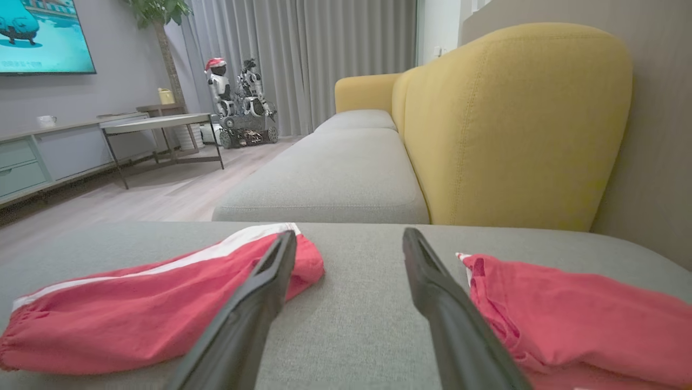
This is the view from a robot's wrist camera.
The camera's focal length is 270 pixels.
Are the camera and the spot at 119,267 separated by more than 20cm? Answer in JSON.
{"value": true}
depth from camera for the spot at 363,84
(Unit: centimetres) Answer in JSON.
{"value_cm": 265.4}
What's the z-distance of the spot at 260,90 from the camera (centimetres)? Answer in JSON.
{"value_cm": 321.9}
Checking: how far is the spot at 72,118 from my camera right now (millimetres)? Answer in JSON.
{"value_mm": 2090}
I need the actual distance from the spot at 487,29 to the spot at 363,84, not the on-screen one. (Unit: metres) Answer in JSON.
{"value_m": 1.678}
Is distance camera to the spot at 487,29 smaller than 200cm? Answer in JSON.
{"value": true}
